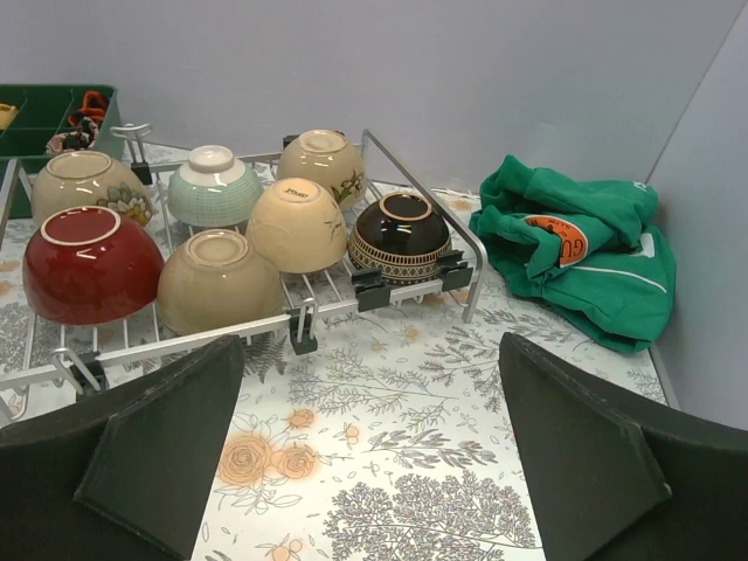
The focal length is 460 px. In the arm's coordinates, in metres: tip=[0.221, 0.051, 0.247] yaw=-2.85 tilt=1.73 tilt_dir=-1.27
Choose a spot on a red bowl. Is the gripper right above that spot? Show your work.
Red bowl: at (91, 262)
Where the gripper would land: below the picture
Offset right in the picture ≈ -0.219 m
Offset up in the picture ≈ 0.193 m
Picture right, in the arm's axes = (cos(yaw), sin(yaw)) = (cos(-2.85), sin(-2.85)) = (-0.958, -0.287)
Picture up, in the arm's axes = (-sin(yaw), cos(yaw)) = (0.287, -0.958)
Move = offset right × picture right + offset up × picture up = -0.219 × (-0.958, -0.287) + 0.193 × (0.287, -0.958) = (0.265, -0.122) m
Target = tip + move = (0.221, 0.051) + (0.265, -0.122) = (0.486, -0.071) m
Distance to move = √(0.265² + (-0.122)²) = 0.292 m
Lined up (within 0.02 m)? 0.292 ≥ 0.02, so no
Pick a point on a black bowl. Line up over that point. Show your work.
Black bowl: at (399, 236)
Where the gripper would land: below the picture
Offset right in the picture ≈ 0.037 m
Offset up in the picture ≈ 0.270 m
Picture right, in the arm's axes = (cos(yaw), sin(yaw)) = (cos(-2.85), sin(-2.85)) = (-0.958, -0.287)
Picture up, in the arm's axes = (-sin(yaw), cos(yaw)) = (0.287, -0.958)
Move = offset right × picture right + offset up × picture up = 0.037 × (-0.958, -0.287) + 0.270 × (0.287, -0.958) = (0.042, -0.269) m
Target = tip + move = (0.221, 0.051) + (0.042, -0.269) = (0.263, -0.218) m
Distance to move = √(0.042² + (-0.269)²) = 0.272 m
Lined up to begin with (within 0.02 m)? 0.272 ≥ 0.02, so no
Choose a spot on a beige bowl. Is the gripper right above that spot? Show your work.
Beige bowl: at (297, 224)
Where the gripper would land: below the picture
Offset right in the picture ≈ -0.061 m
Offset up in the picture ≈ 0.273 m
Picture right, in the arm's axes = (cos(yaw), sin(yaw)) = (cos(-2.85), sin(-2.85)) = (-0.958, -0.287)
Picture up, in the arm's axes = (-sin(yaw), cos(yaw)) = (0.287, -0.958)
Move = offset right × picture right + offset up × picture up = -0.061 × (-0.958, -0.287) + 0.273 × (0.287, -0.958) = (0.137, -0.244) m
Target = tip + move = (0.221, 0.051) + (0.137, -0.244) = (0.358, -0.193) m
Distance to move = √(0.137² + (-0.244)²) = 0.280 m
Lined up (within 0.02 m)? 0.280 ≥ 0.02, so no
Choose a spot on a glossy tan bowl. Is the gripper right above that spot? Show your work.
Glossy tan bowl: at (320, 157)
Where the gripper would land: below the picture
Offset right in the picture ≈ -0.051 m
Offset up in the picture ≈ 0.404 m
Picture right, in the arm's axes = (cos(yaw), sin(yaw)) = (cos(-2.85), sin(-2.85)) = (-0.958, -0.287)
Picture up, in the arm's axes = (-sin(yaw), cos(yaw)) = (0.287, -0.958)
Move = offset right × picture right + offset up × picture up = -0.051 × (-0.958, -0.287) + 0.404 × (0.287, -0.958) = (0.165, -0.372) m
Target = tip + move = (0.221, 0.051) + (0.165, -0.372) = (0.386, -0.321) m
Distance to move = √(0.165² + (-0.372)²) = 0.407 m
Lined up (within 0.02 m)? 0.407 ≥ 0.02, so no
